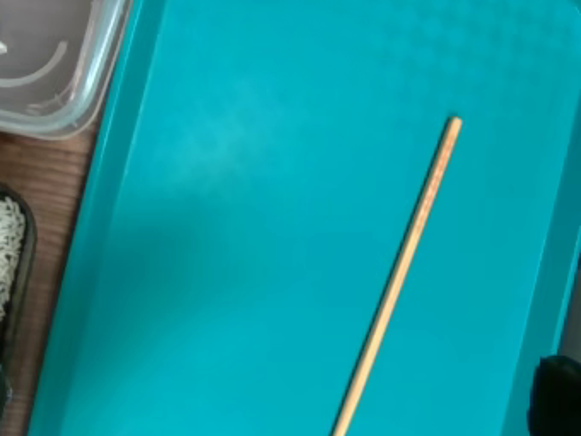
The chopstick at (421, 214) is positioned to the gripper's right.
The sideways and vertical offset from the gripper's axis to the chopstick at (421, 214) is 3.6in right and 3.7in down.
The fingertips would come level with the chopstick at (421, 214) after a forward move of 8.7in.
